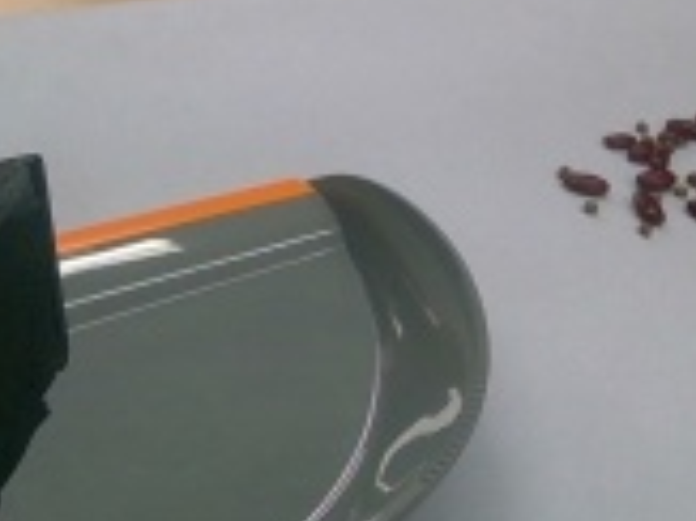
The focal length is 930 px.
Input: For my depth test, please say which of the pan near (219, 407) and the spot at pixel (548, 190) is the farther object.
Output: My answer is the spot at pixel (548, 190).
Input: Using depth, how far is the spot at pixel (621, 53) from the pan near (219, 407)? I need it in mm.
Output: Estimated: 288 mm.
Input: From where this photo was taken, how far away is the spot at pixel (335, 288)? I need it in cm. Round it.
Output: Its depth is about 26 cm.
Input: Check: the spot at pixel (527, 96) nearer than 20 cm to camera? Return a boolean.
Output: false
